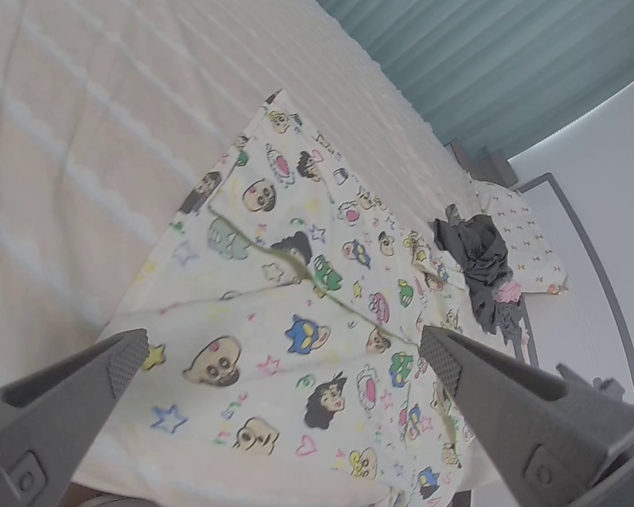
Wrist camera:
does the surface at (73, 196) sit closer to the lens than the surface at (463, 232) does
Return a boolean.
=> True
How far apart, point to point, are the surface at (305, 317) and the surface at (73, 196)? Use a full sentence.
=> The surface at (305, 317) and the surface at (73, 196) sit about 23.5 cm from each other.
I need to know: is the surface at (409, 0) over 180 cm from the camera? Return a boolean.
=> False
Between the surface at (305, 317) and the surface at (311, 219), which is at greater depth? Use a full sentence.
=> Between the surface at (305, 317) and the surface at (311, 219), the one lying at greater depth is the surface at (311, 219).
What's the depth of the surface at (264, 60) in this frame? Use a full sentence.
=> The surface at (264, 60) has a depth from the camera of 44.1 cm.
Give an estimate of the distance between the surface at (264, 60) and the surface at (121, 281). Use a full sentence.
=> The distance separating the surface at (264, 60) and the surface at (121, 281) is roughly 45.1 cm.
Please determine how far apart the surface at (463, 232) and the surface at (409, 0) are. Use a full sentence.
=> The estimated distance from the surface at (409, 0) to the surface at (463, 232) is 120.5 cm.
